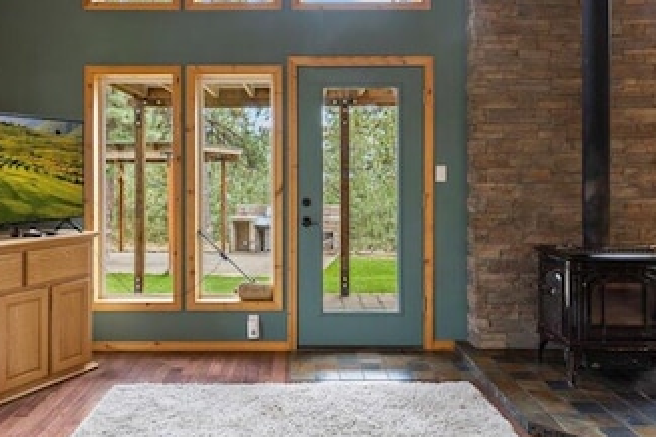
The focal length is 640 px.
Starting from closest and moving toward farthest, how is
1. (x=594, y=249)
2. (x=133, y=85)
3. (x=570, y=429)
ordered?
1. (x=570, y=429)
2. (x=594, y=249)
3. (x=133, y=85)

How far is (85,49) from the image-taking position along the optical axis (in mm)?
4654

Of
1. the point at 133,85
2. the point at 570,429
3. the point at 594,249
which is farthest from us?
the point at 133,85

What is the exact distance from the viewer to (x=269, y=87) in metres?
4.79

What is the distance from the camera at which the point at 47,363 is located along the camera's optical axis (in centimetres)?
396

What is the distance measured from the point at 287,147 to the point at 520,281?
1.94 metres

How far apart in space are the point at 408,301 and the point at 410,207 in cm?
70

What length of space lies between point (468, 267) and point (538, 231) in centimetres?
56

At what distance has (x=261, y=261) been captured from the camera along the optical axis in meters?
4.86

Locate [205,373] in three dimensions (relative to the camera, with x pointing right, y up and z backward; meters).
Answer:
(-0.81, -1.02, -4.25)

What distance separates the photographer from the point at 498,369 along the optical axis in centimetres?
411

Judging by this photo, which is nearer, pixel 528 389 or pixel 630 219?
pixel 528 389

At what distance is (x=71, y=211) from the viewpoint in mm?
4275

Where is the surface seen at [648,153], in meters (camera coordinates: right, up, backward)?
(2.27, 0.47, -4.59)

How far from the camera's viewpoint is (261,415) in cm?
348

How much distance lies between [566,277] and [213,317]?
2484 mm

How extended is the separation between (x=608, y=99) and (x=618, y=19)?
0.81m

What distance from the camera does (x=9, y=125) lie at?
12.7ft

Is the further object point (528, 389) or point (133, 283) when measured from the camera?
point (133, 283)

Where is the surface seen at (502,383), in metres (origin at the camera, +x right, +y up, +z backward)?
(1.02, -0.96, -3.84)

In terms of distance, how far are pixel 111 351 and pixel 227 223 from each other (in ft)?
4.15

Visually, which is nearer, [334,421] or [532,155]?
[334,421]

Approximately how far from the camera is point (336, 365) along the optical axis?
443 centimetres
